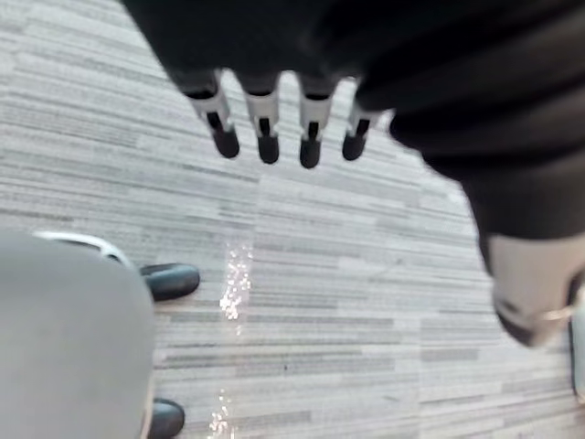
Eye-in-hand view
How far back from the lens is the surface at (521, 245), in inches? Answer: 6.4 in
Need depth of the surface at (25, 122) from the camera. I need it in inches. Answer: 21.4 in
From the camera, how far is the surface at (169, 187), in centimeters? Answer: 61.2 cm
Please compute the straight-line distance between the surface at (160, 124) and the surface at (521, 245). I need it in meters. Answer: 0.680 m
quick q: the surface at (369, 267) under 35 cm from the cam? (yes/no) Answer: no
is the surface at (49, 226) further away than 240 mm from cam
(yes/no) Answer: yes
